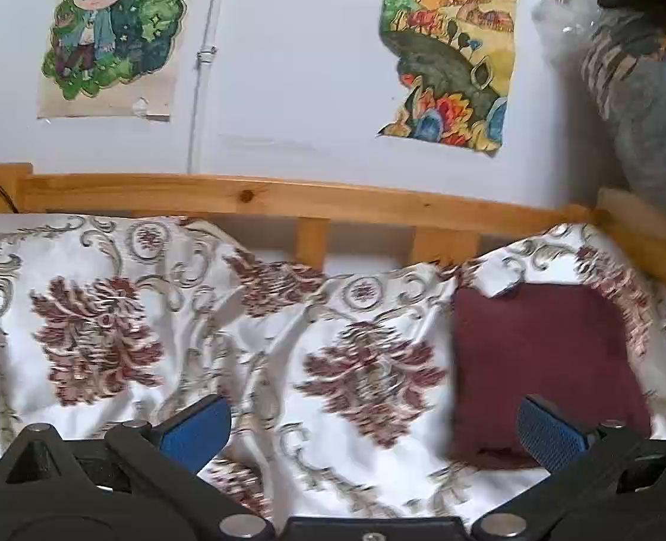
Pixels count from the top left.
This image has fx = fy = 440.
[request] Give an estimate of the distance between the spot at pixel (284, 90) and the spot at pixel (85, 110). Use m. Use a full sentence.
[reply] From the spot at pixel (284, 90) to the spot at pixel (85, 110) it is 0.348 m.
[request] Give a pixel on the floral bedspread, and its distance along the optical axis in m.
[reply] (132, 333), 0.477 m
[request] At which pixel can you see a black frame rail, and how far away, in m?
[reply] I don't see the black frame rail anywhere in the frame.
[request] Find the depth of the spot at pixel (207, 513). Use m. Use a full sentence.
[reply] The estimated depth of the spot at pixel (207, 513) from the camera is 0.062 m.
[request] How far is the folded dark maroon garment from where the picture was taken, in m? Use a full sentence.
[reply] Judging by eye, the folded dark maroon garment is 0.485 m from the camera.
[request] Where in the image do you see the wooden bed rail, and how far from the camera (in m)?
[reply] (274, 196), 0.679 m
